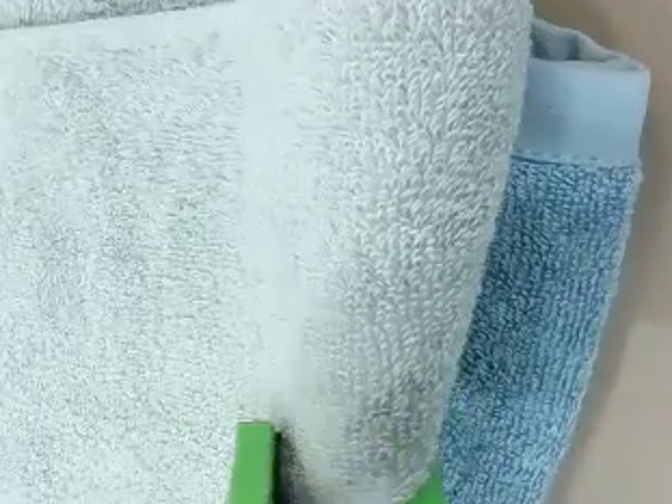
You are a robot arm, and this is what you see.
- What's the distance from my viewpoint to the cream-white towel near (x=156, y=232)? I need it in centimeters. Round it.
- About 17 cm from the camera.
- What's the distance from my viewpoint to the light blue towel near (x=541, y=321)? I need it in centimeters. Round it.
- About 16 cm from the camera.
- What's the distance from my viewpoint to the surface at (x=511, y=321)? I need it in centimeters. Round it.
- About 16 cm from the camera.
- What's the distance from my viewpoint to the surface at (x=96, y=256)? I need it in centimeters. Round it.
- About 18 cm from the camera.
